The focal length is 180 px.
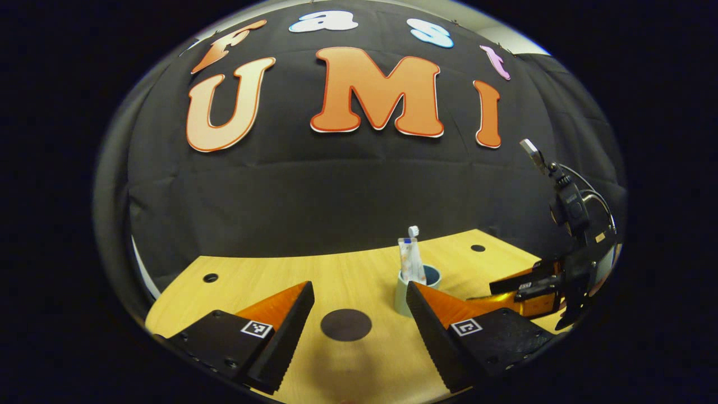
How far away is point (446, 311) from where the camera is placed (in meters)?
0.089

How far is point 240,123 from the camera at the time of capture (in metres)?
0.352

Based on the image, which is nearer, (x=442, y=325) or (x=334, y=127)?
(x=442, y=325)

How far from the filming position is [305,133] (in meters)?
0.407

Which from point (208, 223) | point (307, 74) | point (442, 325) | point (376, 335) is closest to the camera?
point (442, 325)

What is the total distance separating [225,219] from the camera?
0.431 m

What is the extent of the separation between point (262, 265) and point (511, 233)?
3.658 ft

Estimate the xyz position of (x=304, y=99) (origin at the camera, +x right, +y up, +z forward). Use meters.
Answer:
(-0.138, 0.309, 0.366)

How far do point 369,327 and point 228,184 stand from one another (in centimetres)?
52.3

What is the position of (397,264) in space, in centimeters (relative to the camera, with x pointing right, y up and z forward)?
(11.0, -18.2, 47.0)

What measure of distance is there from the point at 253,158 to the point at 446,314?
51.2 cm

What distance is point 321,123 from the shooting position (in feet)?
1.320

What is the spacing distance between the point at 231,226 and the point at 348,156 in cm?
41.5

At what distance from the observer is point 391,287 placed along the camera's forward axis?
0.375 meters

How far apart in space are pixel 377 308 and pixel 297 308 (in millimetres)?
269

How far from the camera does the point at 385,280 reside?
1.314 feet

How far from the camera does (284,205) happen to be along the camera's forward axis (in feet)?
1.504

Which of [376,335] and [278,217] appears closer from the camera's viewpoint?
[376,335]

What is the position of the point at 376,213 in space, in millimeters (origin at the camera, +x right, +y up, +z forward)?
(51, -23, 517)

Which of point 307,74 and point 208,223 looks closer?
point 307,74

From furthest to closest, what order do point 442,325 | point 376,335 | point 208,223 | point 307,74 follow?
point 208,223, point 307,74, point 376,335, point 442,325

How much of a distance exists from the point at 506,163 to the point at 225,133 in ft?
3.328

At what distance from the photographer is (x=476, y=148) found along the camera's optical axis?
1.657 feet
